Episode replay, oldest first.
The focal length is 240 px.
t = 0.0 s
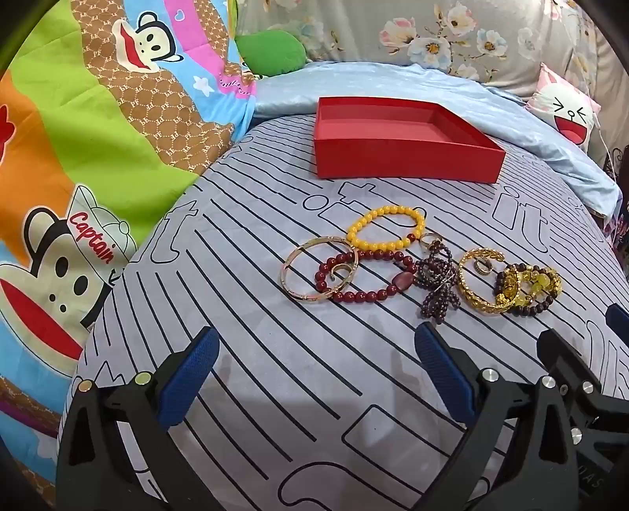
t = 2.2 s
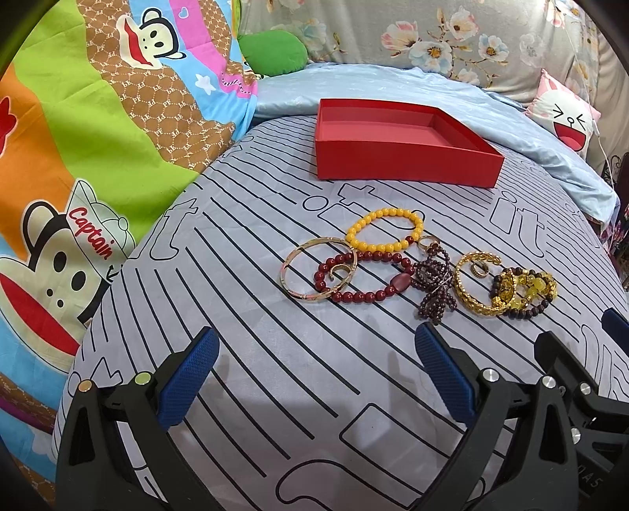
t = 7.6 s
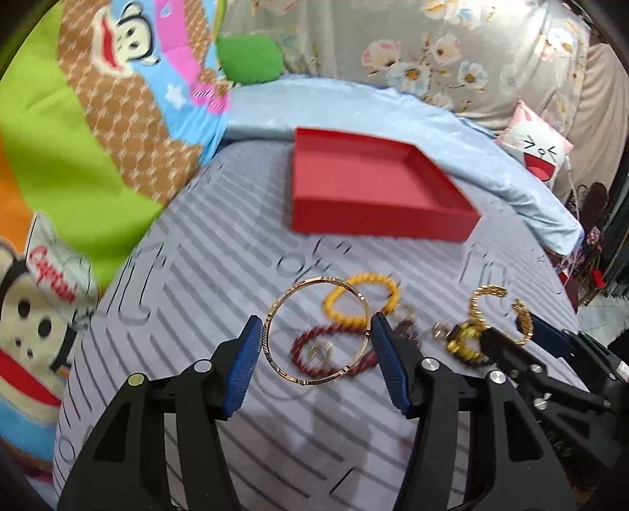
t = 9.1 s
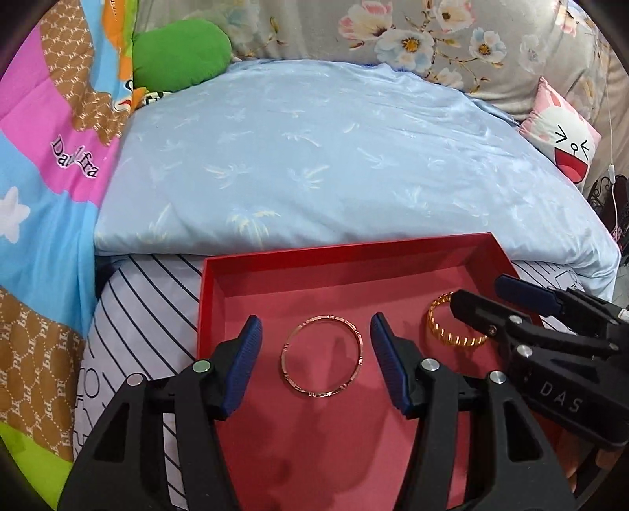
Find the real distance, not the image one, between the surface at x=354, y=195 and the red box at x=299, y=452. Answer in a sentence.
The Euclidean distance from the surface at x=354, y=195 to the red box at x=299, y=452 measures 8.2 inches.
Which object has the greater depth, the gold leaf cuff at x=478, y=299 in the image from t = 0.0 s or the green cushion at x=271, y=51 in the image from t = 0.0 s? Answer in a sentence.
Of the gold leaf cuff at x=478, y=299 in the image from t = 0.0 s and the green cushion at x=271, y=51 in the image from t = 0.0 s, the more remote from the camera is the green cushion.
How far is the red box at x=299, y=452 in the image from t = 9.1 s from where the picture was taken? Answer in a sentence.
Relative to the camera, the red box at x=299, y=452 in the image from t = 9.1 s sits at a depth of 4.5 inches.
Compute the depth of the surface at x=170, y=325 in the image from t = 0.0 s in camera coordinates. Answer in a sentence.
The surface at x=170, y=325 in the image from t = 0.0 s is at a depth of 6.2 inches.
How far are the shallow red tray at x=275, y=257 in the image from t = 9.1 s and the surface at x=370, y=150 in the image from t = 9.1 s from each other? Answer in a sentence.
The distance of the shallow red tray at x=275, y=257 in the image from t = 9.1 s from the surface at x=370, y=150 in the image from t = 9.1 s is about 7.8 inches.
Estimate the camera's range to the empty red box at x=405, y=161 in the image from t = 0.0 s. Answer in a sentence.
The depth of the empty red box at x=405, y=161 in the image from t = 0.0 s is 9.5 inches.
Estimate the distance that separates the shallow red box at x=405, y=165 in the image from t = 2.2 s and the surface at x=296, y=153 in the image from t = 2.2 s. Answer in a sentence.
Measured point to point, the shallow red box at x=405, y=165 in the image from t = 2.2 s and the surface at x=296, y=153 in the image from t = 2.2 s are 6.2 inches apart.
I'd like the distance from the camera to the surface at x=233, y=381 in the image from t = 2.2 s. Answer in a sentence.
The distance from the camera to the surface at x=233, y=381 in the image from t = 2.2 s is 5.1 inches.
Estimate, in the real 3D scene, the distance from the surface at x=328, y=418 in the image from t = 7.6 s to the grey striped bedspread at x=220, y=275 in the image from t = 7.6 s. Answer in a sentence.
The actual distance between the surface at x=328, y=418 in the image from t = 7.6 s and the grey striped bedspread at x=220, y=275 in the image from t = 7.6 s is close to 6.1 inches.
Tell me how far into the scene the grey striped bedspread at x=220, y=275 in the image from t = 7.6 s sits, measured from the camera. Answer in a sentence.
Judging by eye, the grey striped bedspread at x=220, y=275 in the image from t = 7.6 s is 8.5 inches from the camera.
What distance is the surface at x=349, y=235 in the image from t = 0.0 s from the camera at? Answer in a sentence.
Judging by eye, the surface at x=349, y=235 in the image from t = 0.0 s is 7.8 inches from the camera.
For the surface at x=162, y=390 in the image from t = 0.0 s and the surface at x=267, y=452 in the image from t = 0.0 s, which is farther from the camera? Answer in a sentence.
Checking the surface at x=162, y=390 in the image from t = 0.0 s against the surface at x=267, y=452 in the image from t = 0.0 s, the farther from the camera turns out to be the surface at x=267, y=452 in the image from t = 0.0 s.
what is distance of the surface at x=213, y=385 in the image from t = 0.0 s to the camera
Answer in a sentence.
From where the picture was taken, the surface at x=213, y=385 in the image from t = 0.0 s is about 5.0 inches away.
